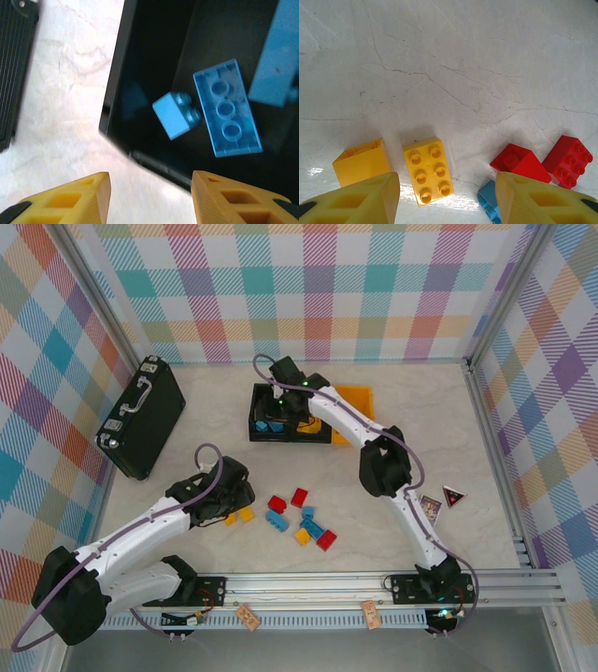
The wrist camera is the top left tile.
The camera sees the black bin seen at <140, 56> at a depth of 0.12 m.
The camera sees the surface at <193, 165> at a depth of 0.15 m.
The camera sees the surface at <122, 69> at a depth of 0.11 m.
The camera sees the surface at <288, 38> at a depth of 0.10 m.
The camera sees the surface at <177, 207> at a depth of 0.19 m.
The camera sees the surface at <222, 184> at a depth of 0.07 m.
